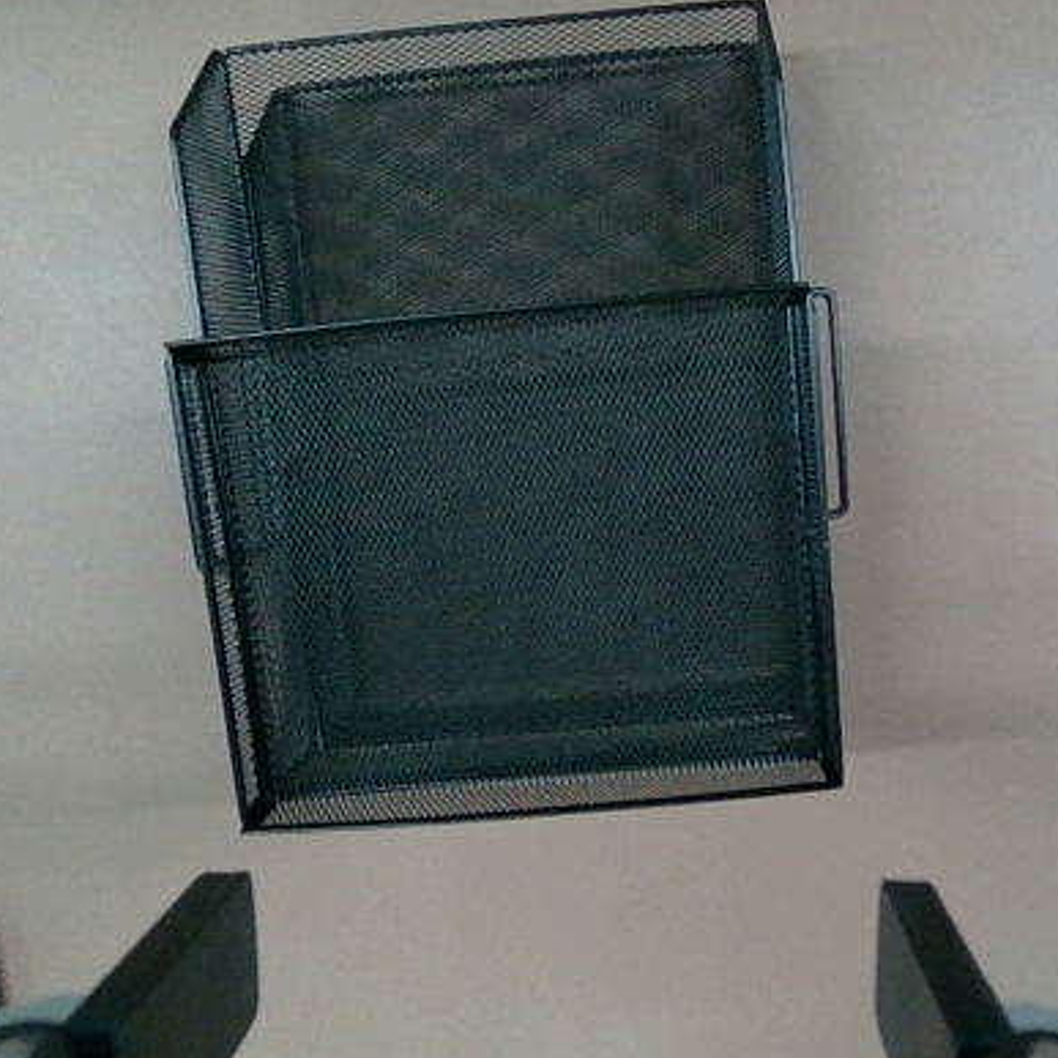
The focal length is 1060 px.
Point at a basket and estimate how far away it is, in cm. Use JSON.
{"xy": [515, 537], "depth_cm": 55.3}
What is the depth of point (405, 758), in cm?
48.9
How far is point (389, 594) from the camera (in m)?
0.56
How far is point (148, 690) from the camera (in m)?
0.58
